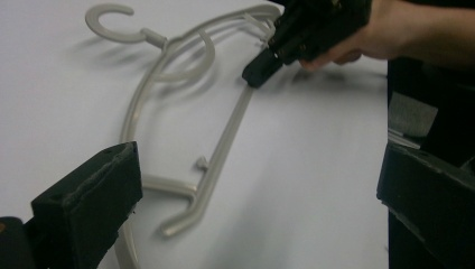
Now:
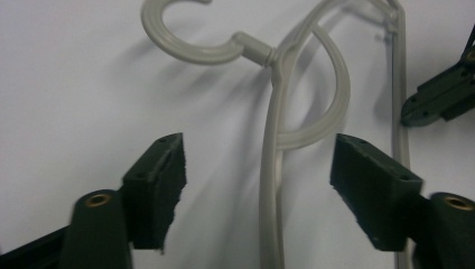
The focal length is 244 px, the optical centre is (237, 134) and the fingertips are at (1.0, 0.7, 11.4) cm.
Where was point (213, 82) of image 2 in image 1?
[133, 60]
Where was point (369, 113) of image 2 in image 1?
[231, 80]
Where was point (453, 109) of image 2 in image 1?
[268, 69]
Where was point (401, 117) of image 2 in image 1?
[244, 78]
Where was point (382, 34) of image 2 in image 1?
[260, 42]
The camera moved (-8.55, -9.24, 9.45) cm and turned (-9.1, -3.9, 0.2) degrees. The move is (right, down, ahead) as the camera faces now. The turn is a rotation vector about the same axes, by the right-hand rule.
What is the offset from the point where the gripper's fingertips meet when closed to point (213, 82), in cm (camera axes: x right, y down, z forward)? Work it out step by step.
Match in image 1: (133, 60)
Lens distortion: small
Without the rotation = (133, 60) rotated by (9.1, 3.9, -0.2) degrees = (146, 18)
Disparity in x = 146 − 213 = -67 px
Pixels from centre = 146 − 237 = -91 px
Depth = (focal length × move right − pixels from centre × move ahead) / disparity = (244 × (-8.55) − (-91) × 9.45) / (-67) = (-2086.2 − (-859.95)) / (-67) = -1226.25 / (-67) = 18.3 cm
Right of the camera = (x − centre x) × depth / focal length = (213 − 237) × 18.3 / 244 = -1.8 cm
Down from the camera = (y − centre y) × depth / focal length = (82 − 134) × 18.3 / 244 = -3.9 cm
From the fingertips = (right, down, depth) − fingertips = (-1.8, -3.9, 18.3) − (1.0, 0.7, 11.4) = (-2.8, -4.6, 6.9) cm
Would closing now pinch that exact spot? no
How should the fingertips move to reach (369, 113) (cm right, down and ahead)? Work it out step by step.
Match in image 1: (231, 80)
Lens distortion: small
Without the rotation = (231, 80) rotated by (9.1, 3.9, -0.2) degrees = (247, 37)
Disparity in x = 247 − 369 = -122 px
Pixels from centre = 247 − 237 = 10 px
Depth = (focal length × move right − pixels from centre × move ahead) / disparity = (244 × (-8.55) − 10 × 9.45) / (-122) = (-2086.2 − 94.5) / (-122) = -2180.7 / (-122) = 17.9 cm
Right of the camera = (x − centre x) × depth / focal length = (369 − 237) × 17.9 / 244 = 9.7 cm
Down from the camera = (y − centre y) × depth / focal length = (113 − 134) × 17.9 / 244 = -1.5 cm
From the fingertips = (right, down, depth) − fingertips = (9.7, -1.5, 17.9) − (1.0, 0.7, 11.4) = (8.7, -2.2, 6.5) cm
Would closing now pinch that exact spot? no
